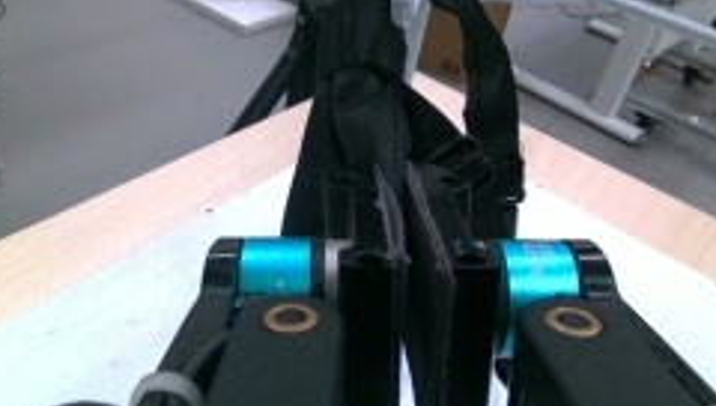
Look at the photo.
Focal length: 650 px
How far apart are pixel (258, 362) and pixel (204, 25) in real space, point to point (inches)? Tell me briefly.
Around 82.9 inches.

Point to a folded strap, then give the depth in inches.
(365, 22), 5.2 inches

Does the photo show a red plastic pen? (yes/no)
No

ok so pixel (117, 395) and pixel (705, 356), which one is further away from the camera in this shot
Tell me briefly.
The farther one is pixel (705, 356).

